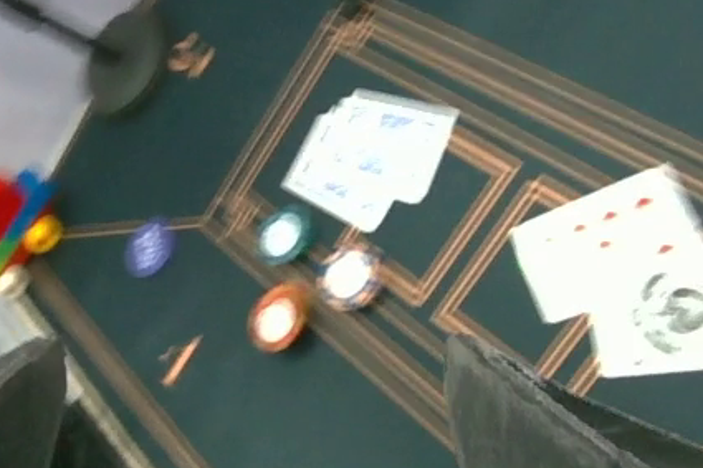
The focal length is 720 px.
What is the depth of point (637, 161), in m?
0.412
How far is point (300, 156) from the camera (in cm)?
55.7
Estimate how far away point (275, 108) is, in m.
0.580
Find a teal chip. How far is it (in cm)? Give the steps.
Position in the image: (285, 234)
Opposite edges: (285, 207), (285, 263)
Apparent size = 263 - 207 = 56 px
Actual size ~ 4.3 cm
Distance = focal length * actual size / apparent size = 720 * 4.3 / 56 = 55.3 cm
